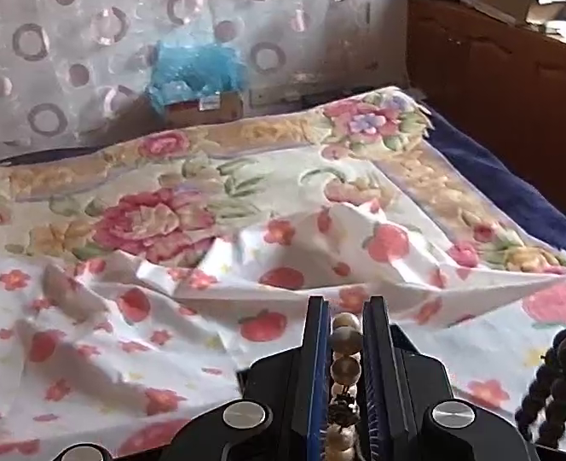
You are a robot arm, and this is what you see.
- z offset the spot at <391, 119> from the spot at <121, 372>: 0.76 m
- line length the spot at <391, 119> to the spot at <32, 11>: 1.37 m
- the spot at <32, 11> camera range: 1.68 m
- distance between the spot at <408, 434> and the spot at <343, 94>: 2.16 m
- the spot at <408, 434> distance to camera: 0.08 m
